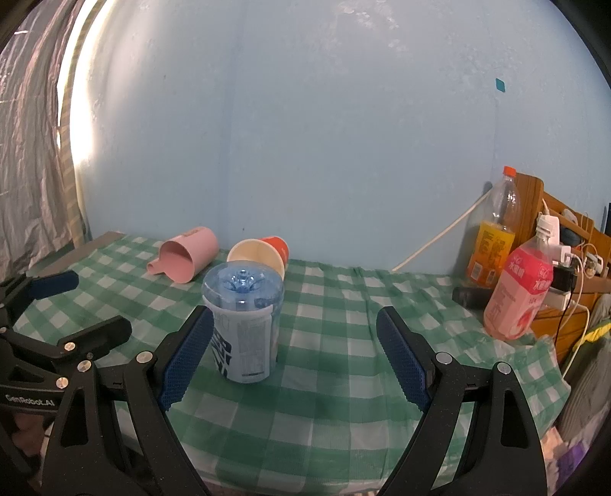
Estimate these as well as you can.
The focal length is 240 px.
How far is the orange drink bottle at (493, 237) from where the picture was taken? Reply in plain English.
About 33.5 cm.
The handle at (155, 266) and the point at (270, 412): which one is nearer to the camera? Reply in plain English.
That's the point at (270, 412).
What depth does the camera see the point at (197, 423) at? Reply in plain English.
15.0 cm.
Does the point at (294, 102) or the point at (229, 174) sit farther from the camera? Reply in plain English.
The point at (229, 174) is the more distant one.
